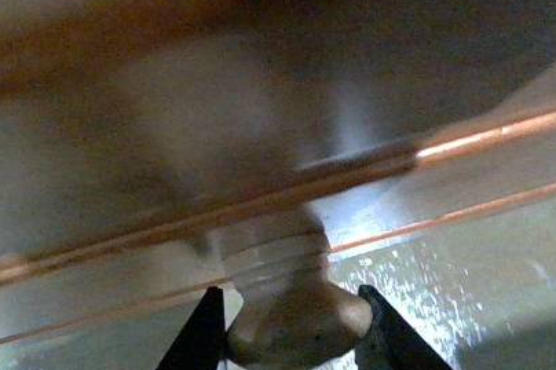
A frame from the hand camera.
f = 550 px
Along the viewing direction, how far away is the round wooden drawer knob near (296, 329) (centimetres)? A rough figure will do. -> Around 8 cm
